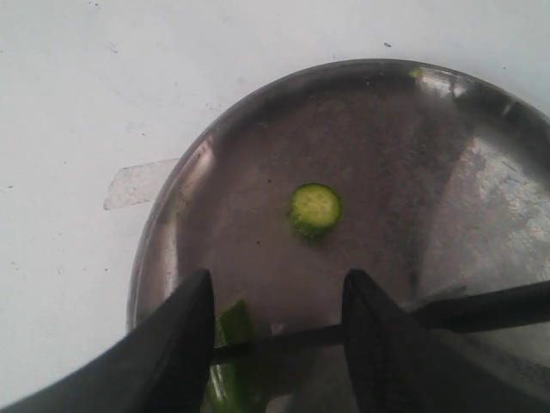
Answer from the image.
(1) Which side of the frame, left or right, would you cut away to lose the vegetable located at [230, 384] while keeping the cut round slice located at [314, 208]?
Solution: left
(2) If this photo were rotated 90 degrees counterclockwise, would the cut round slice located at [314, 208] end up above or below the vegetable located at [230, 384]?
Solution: above
